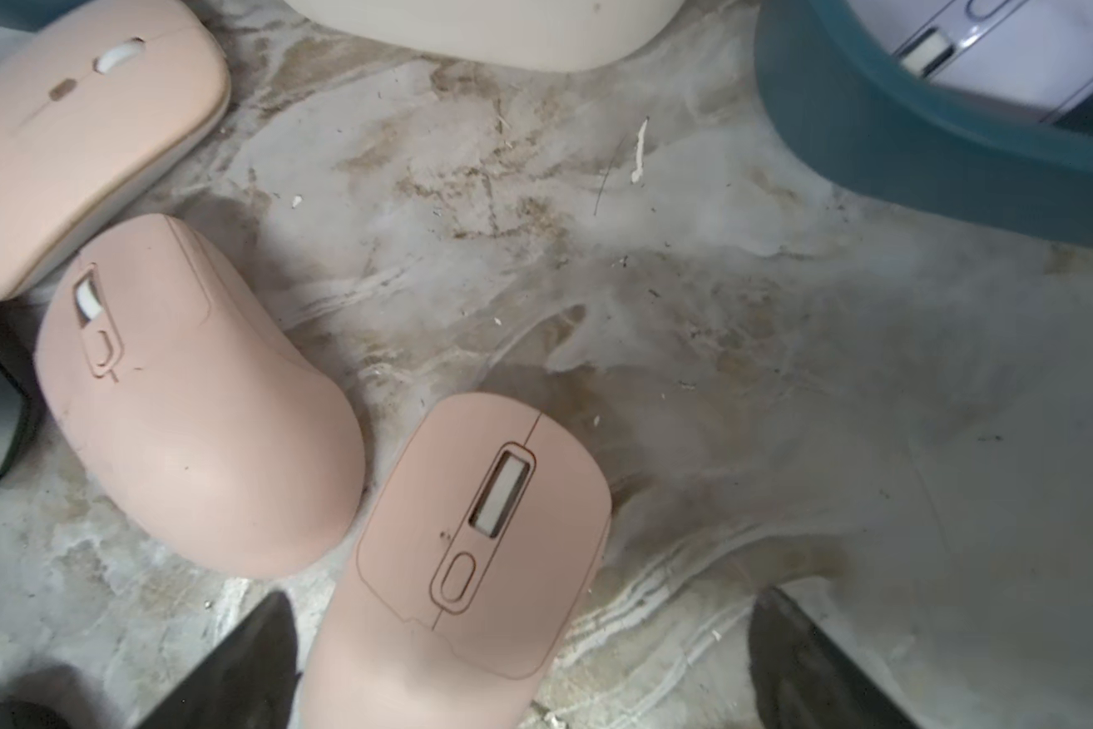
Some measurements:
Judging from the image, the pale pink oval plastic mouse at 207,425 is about 110 mm long.
